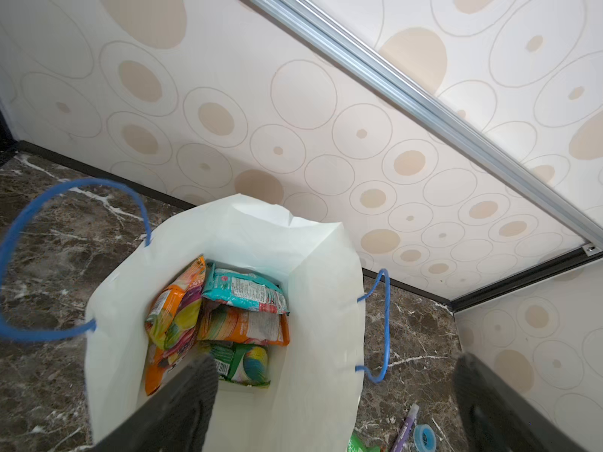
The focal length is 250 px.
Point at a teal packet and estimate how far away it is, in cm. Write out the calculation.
Location: (245, 290)
Edges: (205, 279), (286, 302)
Size in pixels = sqrt((286 - 205)^2 + (302 - 279)^2) = 84 px
Physical size ≈ 13.8 cm
Depth = focal length * physical size / size in pixels = 250 * 13.8 / 84 = 41.1 cm
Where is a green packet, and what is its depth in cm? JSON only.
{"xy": [242, 360], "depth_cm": 41.6}
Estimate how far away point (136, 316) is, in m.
0.28
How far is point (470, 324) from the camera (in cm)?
85.8
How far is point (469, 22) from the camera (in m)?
0.32
